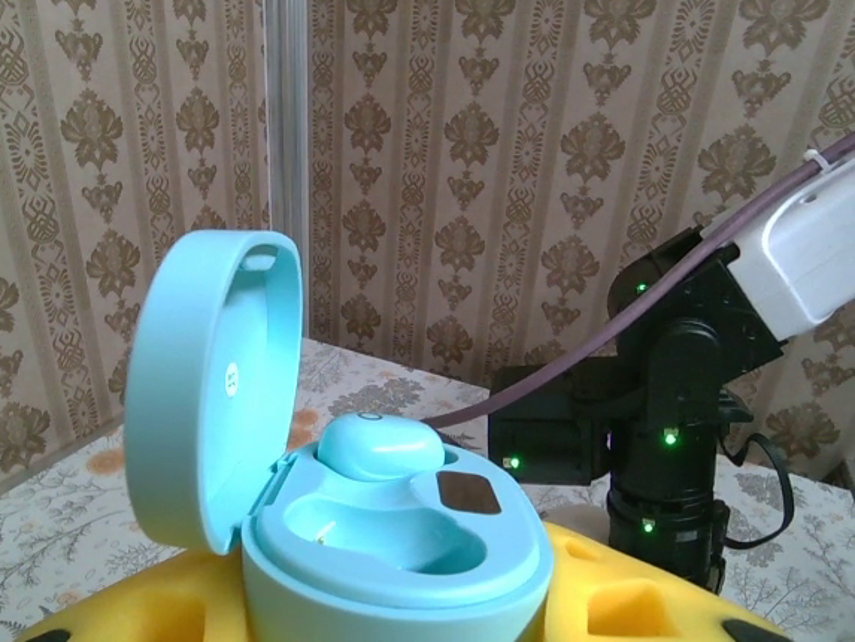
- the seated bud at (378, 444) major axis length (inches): 0.8
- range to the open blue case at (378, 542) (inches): 3.0
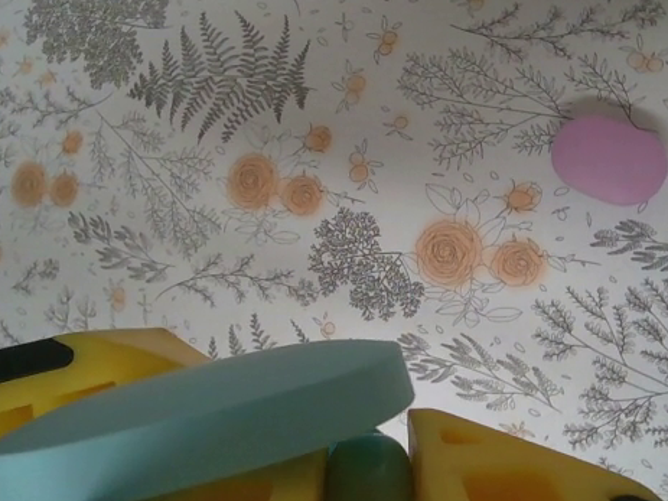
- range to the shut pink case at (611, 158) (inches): 11.6
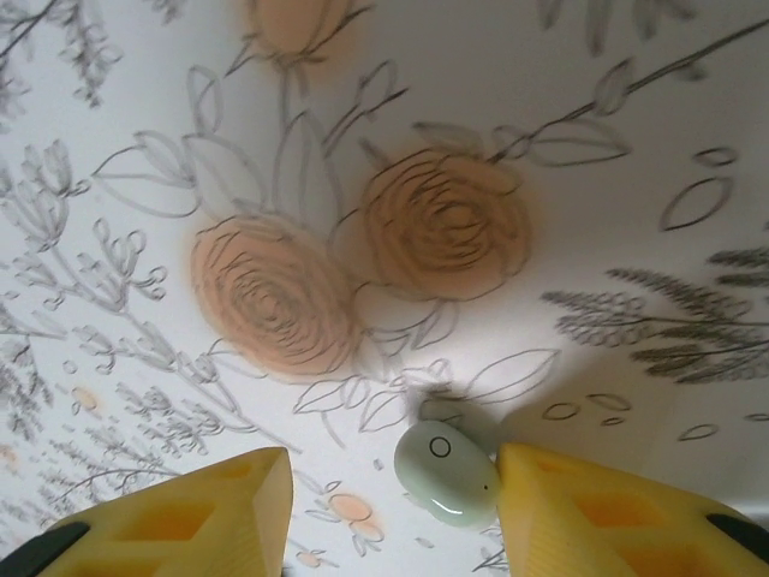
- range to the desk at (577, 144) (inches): 2.4
